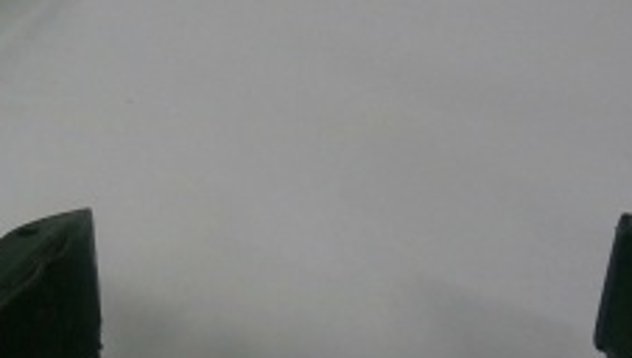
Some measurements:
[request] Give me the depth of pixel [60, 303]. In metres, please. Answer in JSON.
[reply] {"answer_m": 0.080}
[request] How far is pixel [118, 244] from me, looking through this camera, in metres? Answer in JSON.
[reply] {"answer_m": 0.147}
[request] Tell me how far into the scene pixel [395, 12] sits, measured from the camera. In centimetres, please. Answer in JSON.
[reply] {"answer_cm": 24.3}
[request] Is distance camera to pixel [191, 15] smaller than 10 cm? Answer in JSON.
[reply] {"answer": false}
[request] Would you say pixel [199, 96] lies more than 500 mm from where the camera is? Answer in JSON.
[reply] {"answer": false}
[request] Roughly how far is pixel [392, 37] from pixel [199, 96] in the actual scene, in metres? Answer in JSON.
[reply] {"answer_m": 0.080}
